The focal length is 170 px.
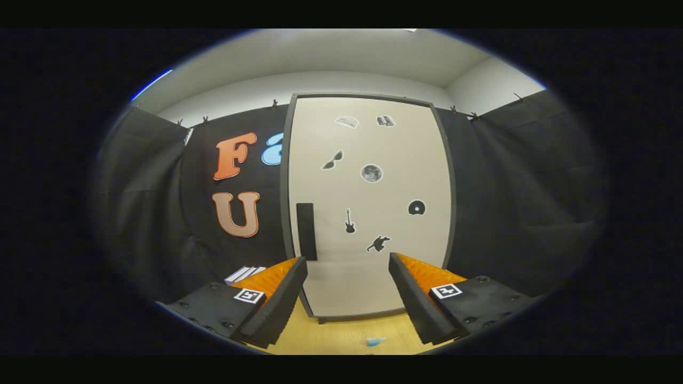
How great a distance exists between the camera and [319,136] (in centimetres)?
34.2

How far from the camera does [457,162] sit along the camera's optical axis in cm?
93.4

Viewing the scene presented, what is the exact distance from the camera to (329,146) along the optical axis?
34.3cm

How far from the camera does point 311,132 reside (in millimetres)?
342

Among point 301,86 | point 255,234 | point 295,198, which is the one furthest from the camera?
point 301,86

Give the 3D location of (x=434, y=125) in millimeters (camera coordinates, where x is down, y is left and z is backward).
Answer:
(-220, -232, -377)

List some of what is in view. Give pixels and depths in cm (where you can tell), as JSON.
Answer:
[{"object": "dark upright handle", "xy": [306, 230], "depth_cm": 33.4}, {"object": "wooden table", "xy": [341, 336]}, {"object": "cabinet", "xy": [368, 205], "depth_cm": 34.9}]

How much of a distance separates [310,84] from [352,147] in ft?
6.506

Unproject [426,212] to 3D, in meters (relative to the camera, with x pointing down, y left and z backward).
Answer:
(0.034, -0.182, -0.364)

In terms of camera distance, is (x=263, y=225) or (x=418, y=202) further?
(x=263, y=225)

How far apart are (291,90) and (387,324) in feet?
7.889

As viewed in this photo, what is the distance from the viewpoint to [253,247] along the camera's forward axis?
31.77 inches

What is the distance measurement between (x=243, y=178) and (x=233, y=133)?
1.229 ft

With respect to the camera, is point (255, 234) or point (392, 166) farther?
point (255, 234)

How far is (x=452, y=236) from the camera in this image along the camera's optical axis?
376 mm

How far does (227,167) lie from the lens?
0.811 metres

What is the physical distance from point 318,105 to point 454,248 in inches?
43.91

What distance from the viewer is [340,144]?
34.5 centimetres
